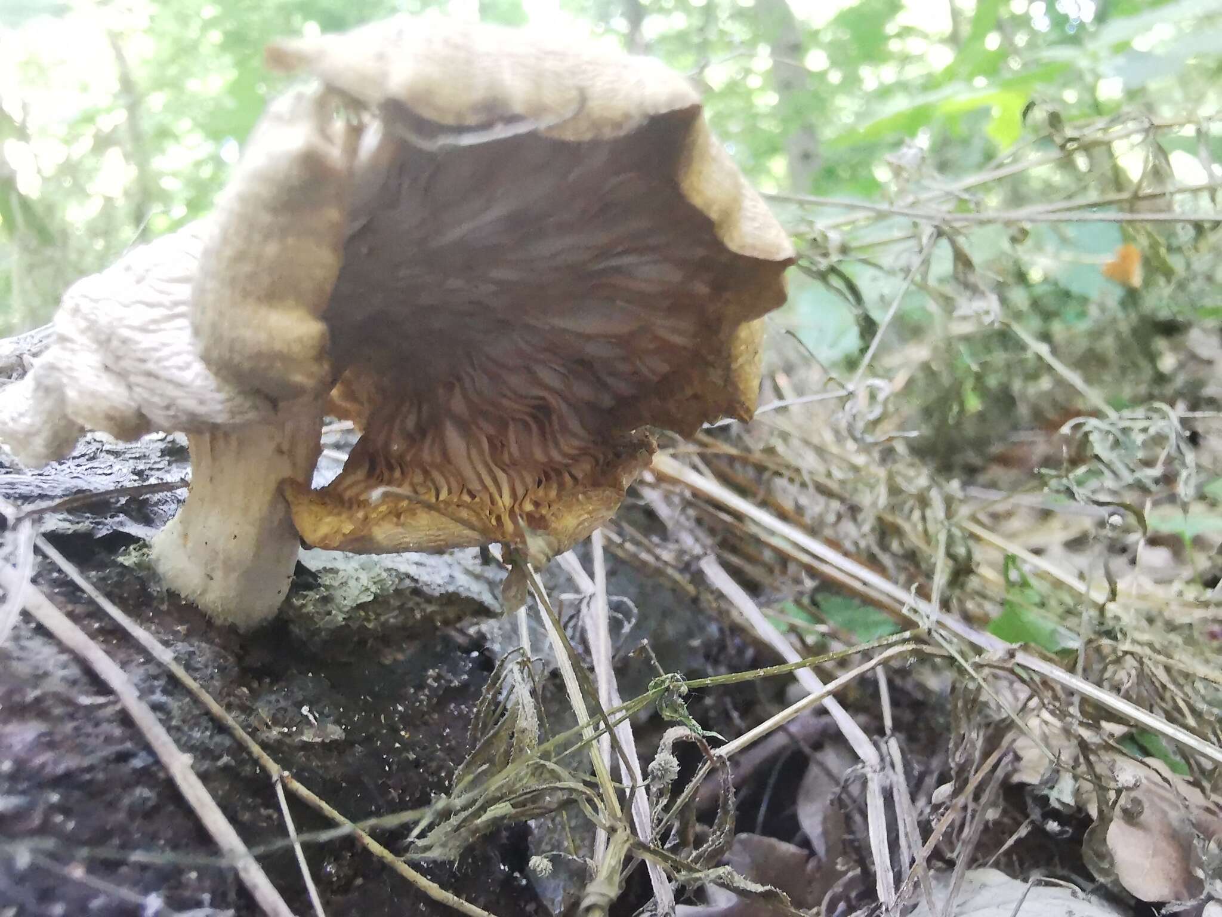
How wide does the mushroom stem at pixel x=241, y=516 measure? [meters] 0.020 m
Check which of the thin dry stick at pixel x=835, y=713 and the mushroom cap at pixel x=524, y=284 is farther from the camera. the thin dry stick
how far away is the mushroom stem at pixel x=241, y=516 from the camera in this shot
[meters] 0.172 m
